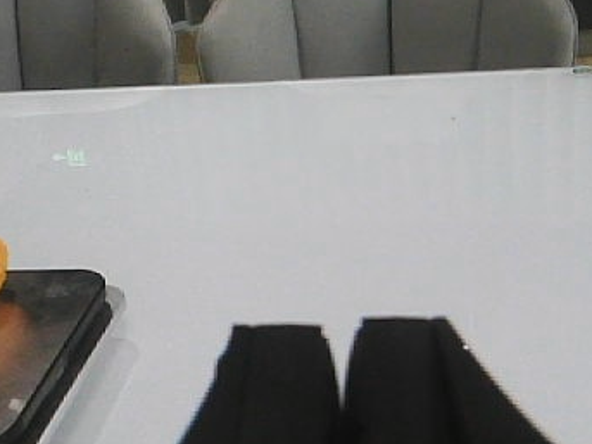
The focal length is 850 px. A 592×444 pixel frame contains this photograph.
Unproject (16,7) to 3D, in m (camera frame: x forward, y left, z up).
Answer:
(1.209, 0.399, 0.306)

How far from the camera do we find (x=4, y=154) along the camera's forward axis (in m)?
0.773

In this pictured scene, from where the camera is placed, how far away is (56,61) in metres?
1.198

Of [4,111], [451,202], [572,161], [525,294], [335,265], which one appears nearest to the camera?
[525,294]

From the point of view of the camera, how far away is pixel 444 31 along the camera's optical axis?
1.105 metres

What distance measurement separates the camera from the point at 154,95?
88.6 centimetres

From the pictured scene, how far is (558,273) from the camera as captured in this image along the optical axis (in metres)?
0.506

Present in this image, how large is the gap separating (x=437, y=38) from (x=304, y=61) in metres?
0.181

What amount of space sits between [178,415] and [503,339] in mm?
172

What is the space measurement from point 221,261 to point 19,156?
300mm

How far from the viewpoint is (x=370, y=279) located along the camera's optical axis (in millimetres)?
519

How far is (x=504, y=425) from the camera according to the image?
92 mm

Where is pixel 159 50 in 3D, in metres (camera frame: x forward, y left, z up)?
(1.085, 0.175, 0.220)

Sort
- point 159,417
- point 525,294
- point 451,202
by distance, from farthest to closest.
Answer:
1. point 451,202
2. point 525,294
3. point 159,417

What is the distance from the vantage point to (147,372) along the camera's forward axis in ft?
1.493

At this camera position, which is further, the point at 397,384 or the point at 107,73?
the point at 107,73

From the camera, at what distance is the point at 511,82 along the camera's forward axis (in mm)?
826

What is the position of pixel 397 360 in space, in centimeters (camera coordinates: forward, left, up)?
(10.8, -1.3, -1.7)

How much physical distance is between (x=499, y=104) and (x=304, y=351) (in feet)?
2.298

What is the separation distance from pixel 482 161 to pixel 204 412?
0.589m

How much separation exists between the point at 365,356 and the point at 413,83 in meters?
0.761

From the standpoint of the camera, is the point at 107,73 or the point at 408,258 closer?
the point at 408,258
